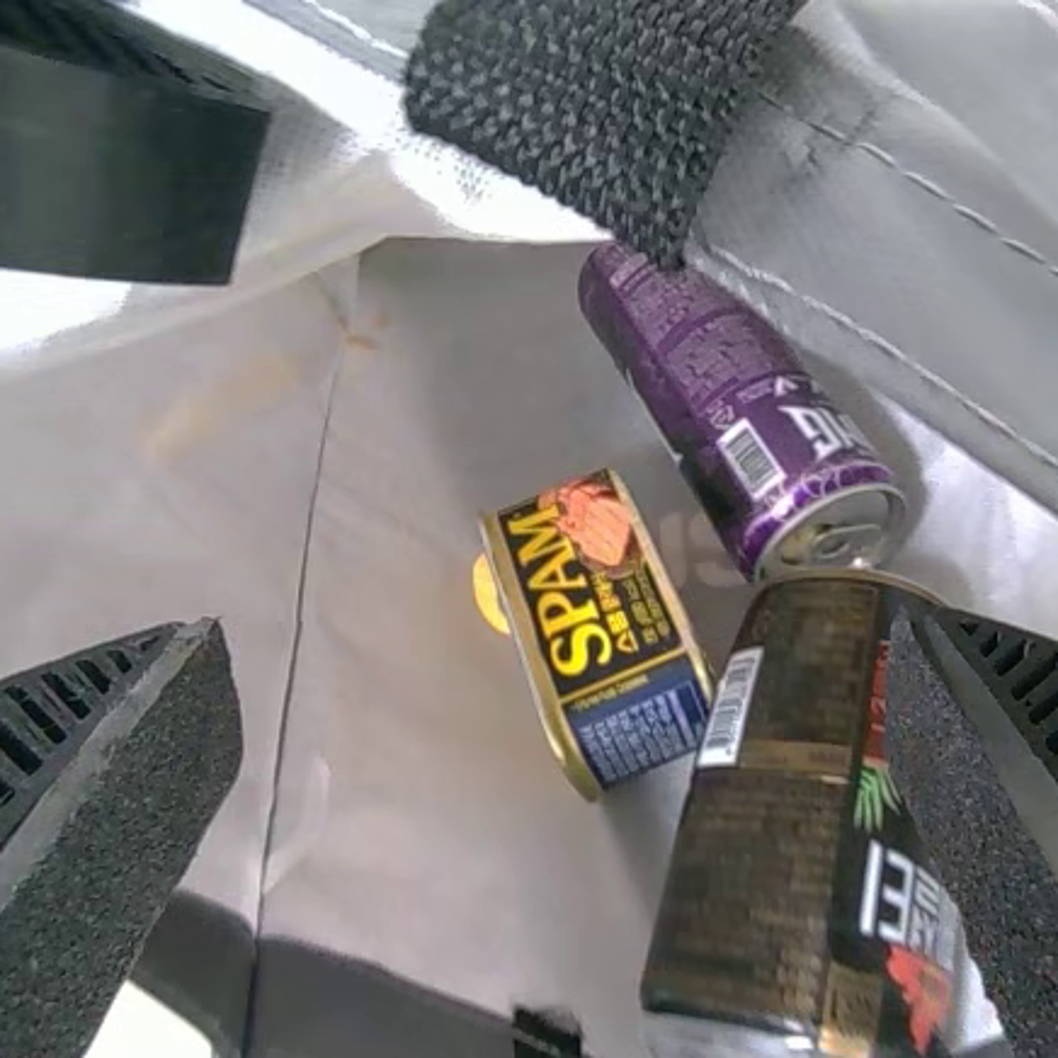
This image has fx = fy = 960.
The object referred to as the black-and-yellow boxy metal SPAM tin is roughly 9.5 centimeters long.
From the image, the width of the black-and-yellow boxy metal SPAM tin is estimated at 4.8 centimeters.
The distance from the camera to the dark-labelled cylindrical bottle is 22.2 centimeters.
The purple cylindrical metal can has a depth from the camera of 30.1 centimeters.
